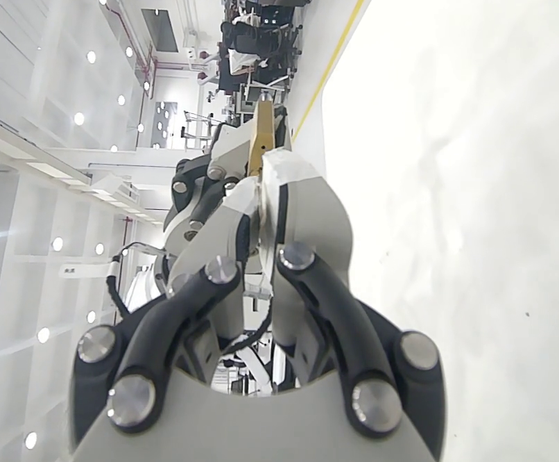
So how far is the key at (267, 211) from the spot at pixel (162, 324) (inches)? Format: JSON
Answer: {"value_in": 2.0}
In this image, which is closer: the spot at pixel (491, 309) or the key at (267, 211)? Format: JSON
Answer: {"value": "key at (267, 211)"}
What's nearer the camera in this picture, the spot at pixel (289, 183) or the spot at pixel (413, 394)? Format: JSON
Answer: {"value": "spot at pixel (413, 394)"}
